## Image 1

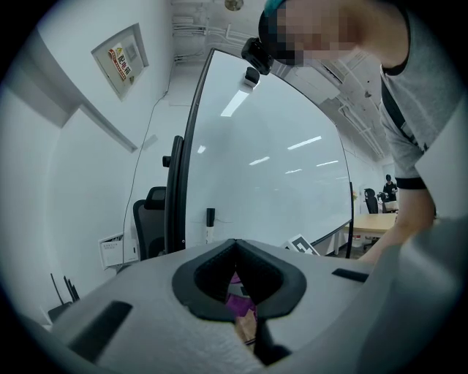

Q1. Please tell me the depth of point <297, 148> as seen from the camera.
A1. ~39.6 cm.

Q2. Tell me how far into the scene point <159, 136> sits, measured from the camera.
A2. ~102.0 cm.

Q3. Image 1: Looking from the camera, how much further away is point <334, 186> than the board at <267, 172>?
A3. ~19.4 cm.

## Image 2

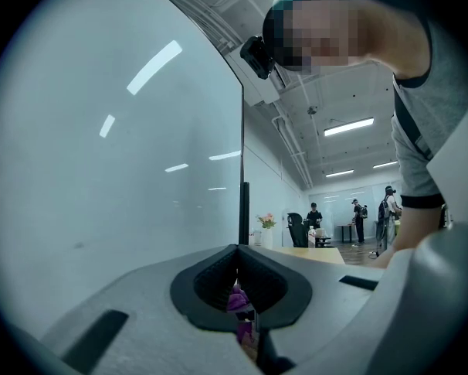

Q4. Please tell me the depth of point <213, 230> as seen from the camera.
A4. ~22.9 cm.

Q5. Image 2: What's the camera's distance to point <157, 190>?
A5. ~14.5 cm.

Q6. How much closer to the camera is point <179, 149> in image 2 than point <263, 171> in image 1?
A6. 12.8 cm.

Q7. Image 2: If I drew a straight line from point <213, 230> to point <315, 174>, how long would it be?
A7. ~595.1 cm.

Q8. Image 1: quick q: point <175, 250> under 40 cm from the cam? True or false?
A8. True.

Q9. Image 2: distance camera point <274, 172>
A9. ~255.4 cm.

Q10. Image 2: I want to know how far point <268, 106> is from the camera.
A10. ~196.2 cm.

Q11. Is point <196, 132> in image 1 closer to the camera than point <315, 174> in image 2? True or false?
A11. True.

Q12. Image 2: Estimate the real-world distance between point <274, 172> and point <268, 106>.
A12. ~141.1 cm.

